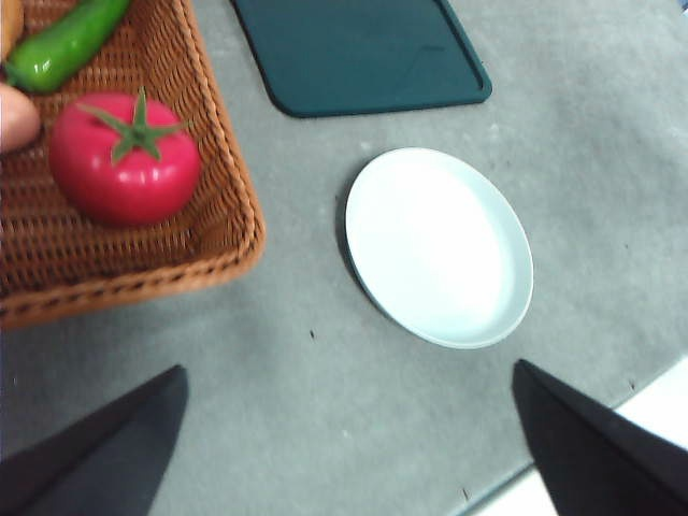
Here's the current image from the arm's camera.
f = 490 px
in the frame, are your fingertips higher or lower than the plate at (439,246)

Lower

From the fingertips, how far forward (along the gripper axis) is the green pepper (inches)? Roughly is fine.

10 in

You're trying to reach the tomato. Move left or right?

Left

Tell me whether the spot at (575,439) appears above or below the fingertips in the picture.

Below

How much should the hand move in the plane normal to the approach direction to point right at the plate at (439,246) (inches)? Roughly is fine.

Right by 3 in / down by 3 in

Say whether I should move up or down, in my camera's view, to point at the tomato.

Up

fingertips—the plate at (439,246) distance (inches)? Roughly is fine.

13 in

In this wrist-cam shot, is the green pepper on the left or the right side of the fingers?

Left

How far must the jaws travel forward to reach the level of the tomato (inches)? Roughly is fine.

7 in

